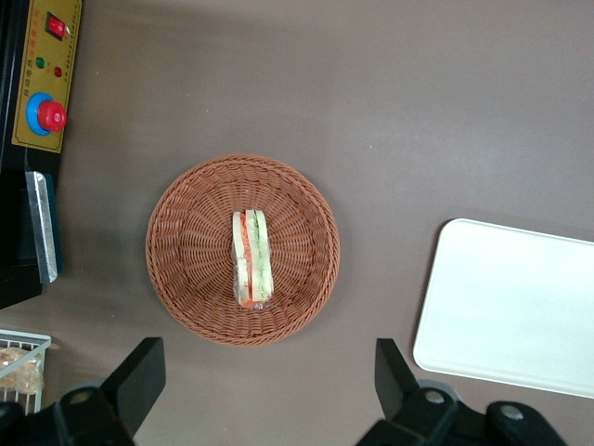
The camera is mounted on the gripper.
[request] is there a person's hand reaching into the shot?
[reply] no, there isn't
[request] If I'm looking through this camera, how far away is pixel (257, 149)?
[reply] 0.578 metres
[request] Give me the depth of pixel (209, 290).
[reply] 0.590 metres
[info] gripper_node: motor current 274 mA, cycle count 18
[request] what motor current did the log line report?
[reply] the log line reported a motor current of 274 mA.
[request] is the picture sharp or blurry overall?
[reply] fairly sharp
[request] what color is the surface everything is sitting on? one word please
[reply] gray
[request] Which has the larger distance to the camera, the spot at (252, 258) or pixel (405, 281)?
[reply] pixel (405, 281)
